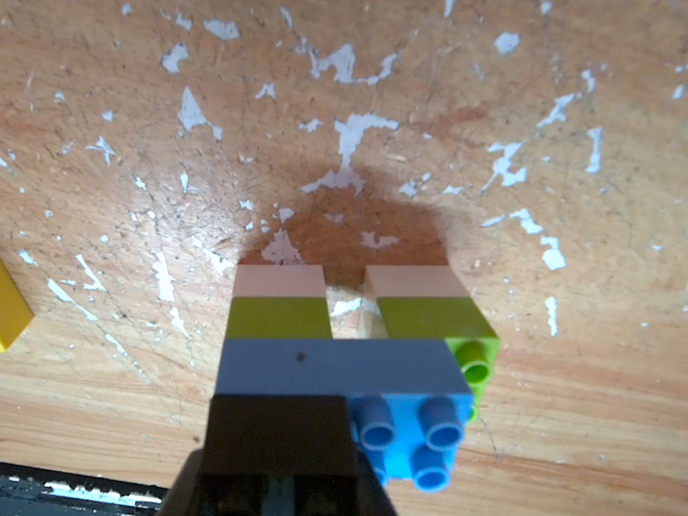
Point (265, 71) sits 0.108 m from the camera.
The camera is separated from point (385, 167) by 0.128 m.
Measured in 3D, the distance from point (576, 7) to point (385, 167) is 0.062 m.
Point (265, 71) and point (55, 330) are 0.128 m apart.
